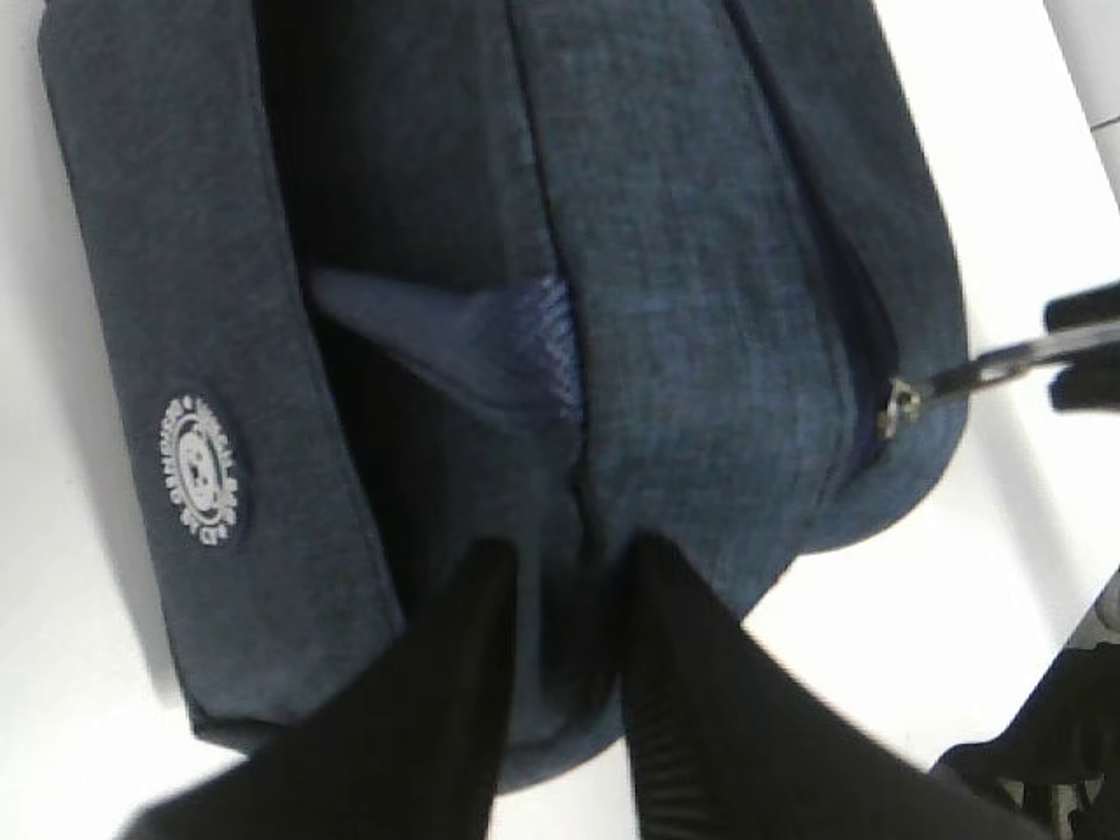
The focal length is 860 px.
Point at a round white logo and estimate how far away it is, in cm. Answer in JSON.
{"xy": [196, 450], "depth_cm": 17.8}
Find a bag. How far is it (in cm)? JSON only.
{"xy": [557, 279], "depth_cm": 10.5}
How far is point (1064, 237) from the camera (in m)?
0.64
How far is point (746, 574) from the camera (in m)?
0.12
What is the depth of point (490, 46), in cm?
11.0
